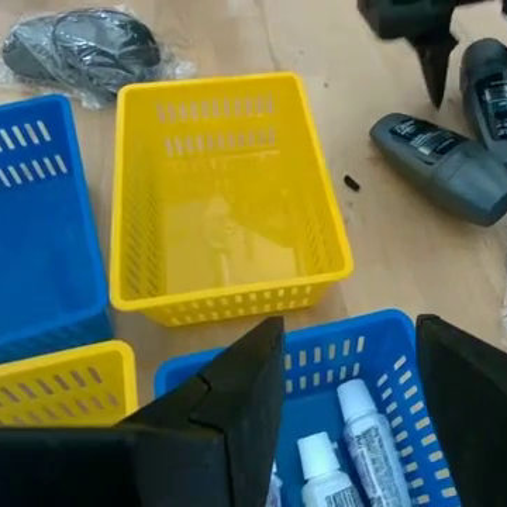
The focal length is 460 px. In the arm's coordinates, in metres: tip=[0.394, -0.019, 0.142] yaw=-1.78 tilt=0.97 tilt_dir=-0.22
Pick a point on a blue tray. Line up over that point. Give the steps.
Blue tray: pixel (404, 369)
Where the gripper would land: (324, 450)
Offset right in the picture: about 0.036 m
Offset up in the picture: about 0.030 m
Picture right, in the arm's axes = (cos(yaw), sin(yaw)) = (cos(-1.78), sin(-1.78)) = (-0.208, -0.978)
Picture up, in the arm's axes = (-sin(yaw), cos(yaw)) = (0.978, -0.208)
Move = offset right * picture right + offset up * picture up = 0.036 * (-0.208, -0.978) + 0.030 * (0.978, -0.208) = (0.022, -0.041) m
Goal = tip + move = (0.394, -0.019) + (0.022, -0.041) = (0.416, -0.060) m
Distance to move = sqrt(0.022^2 + (-0.041)^2) = 0.047 m
Lined up before moving (within 0.02 m)? 0.047 >= 0.02, so no
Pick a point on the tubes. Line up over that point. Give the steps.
Tubes: pixel (358, 449)
Where the gripper would land: (324, 450)
Offset right in the picture: about 0.015 m
Offset up in the picture: about 0.000 m
Picture right, in the arm's axes = (cos(yaw), sin(yaw)) = (cos(-1.78), sin(-1.78)) = (-0.208, -0.978)
Picture up, in the arm's axes = (-sin(yaw), cos(yaw)) = (0.978, -0.208)
Move = offset right * picture right + offset up * picture up = 0.015 * (-0.208, -0.978) + 0.000 * (0.978, -0.208) = (-0.003, -0.015) m
Goal = tip + move = (0.394, -0.019) + (-0.003, -0.015) = (0.391, -0.034) m
Distance to move = sqrt((-0.003)^2 + (-0.015)^2) = 0.015 m
Lined up before moving (within 0.02 m)? 0.015 < 0.02, so yes
